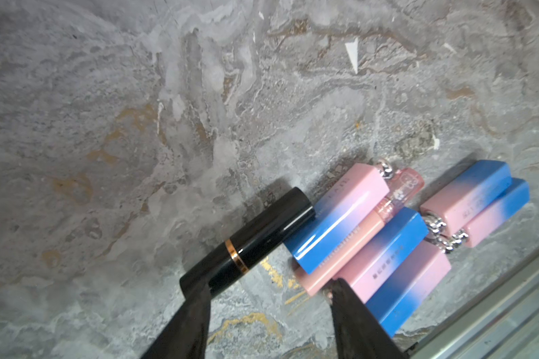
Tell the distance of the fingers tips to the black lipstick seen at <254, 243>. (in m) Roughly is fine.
0.02 m
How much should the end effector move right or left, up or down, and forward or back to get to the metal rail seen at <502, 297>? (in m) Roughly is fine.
0.22 m to the right, 0.12 m down and 0.08 m forward
